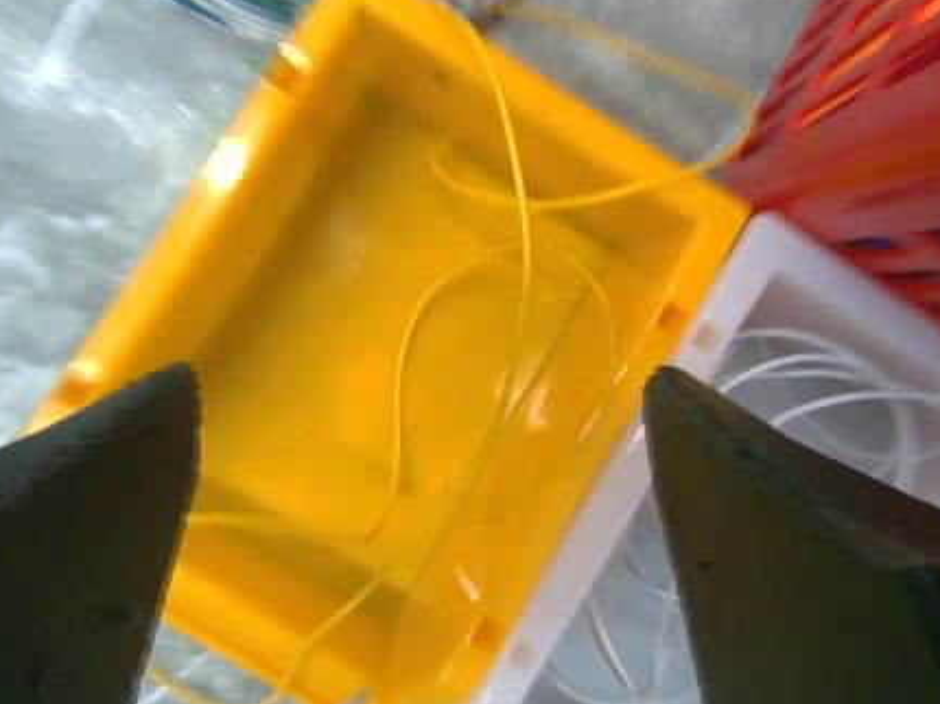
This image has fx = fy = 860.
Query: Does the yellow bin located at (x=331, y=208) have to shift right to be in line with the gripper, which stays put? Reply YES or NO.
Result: YES
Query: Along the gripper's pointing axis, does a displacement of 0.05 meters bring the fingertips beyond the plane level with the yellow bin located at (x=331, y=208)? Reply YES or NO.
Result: NO
